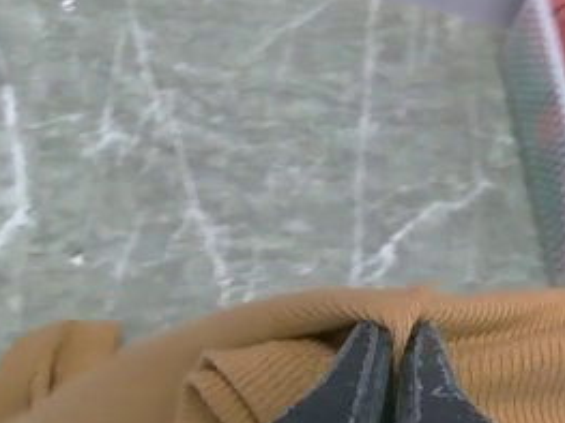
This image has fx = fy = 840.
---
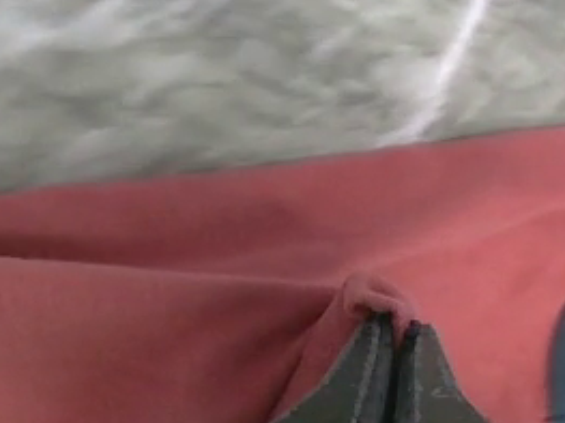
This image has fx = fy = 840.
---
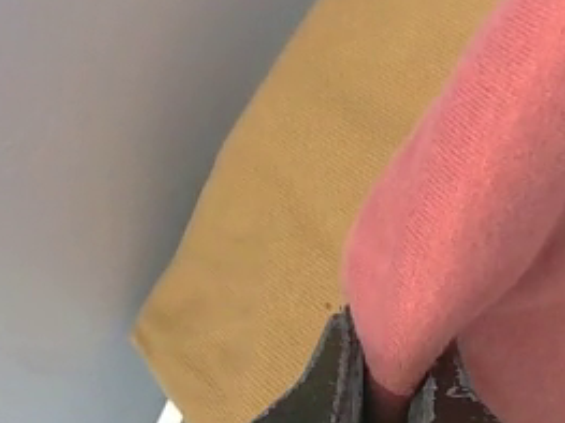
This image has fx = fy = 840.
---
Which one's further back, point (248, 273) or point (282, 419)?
point (248, 273)
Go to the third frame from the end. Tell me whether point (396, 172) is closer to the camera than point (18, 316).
no
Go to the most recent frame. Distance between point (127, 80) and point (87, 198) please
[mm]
44
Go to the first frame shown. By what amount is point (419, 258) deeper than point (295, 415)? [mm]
572
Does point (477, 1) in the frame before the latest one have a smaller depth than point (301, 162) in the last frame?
yes
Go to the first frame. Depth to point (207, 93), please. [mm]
656
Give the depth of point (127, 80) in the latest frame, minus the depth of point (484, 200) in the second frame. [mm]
69
